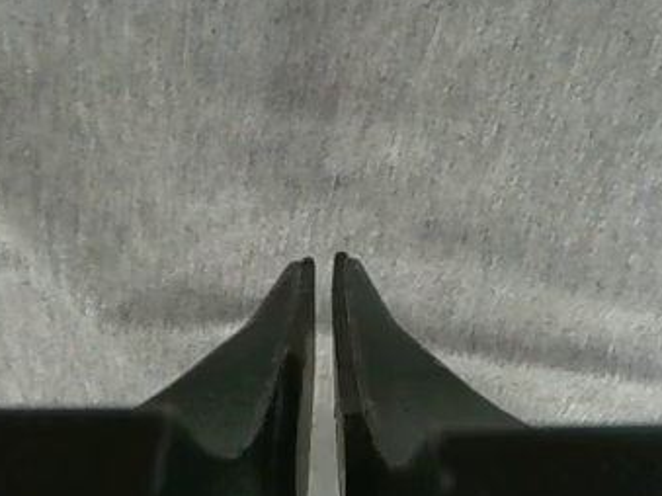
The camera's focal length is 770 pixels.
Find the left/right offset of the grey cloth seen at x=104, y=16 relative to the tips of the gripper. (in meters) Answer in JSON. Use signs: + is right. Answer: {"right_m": -0.042}
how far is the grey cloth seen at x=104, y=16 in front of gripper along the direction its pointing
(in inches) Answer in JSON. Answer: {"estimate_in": 1.6}
